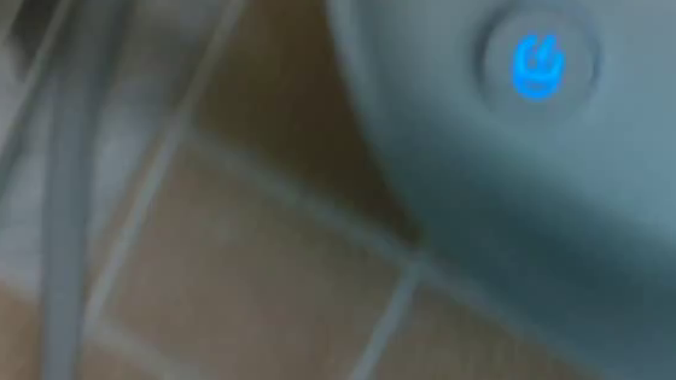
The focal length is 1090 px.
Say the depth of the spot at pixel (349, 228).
7.4 inches

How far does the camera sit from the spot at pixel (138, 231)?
7.8 inches

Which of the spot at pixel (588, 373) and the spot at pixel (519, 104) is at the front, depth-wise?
the spot at pixel (519, 104)

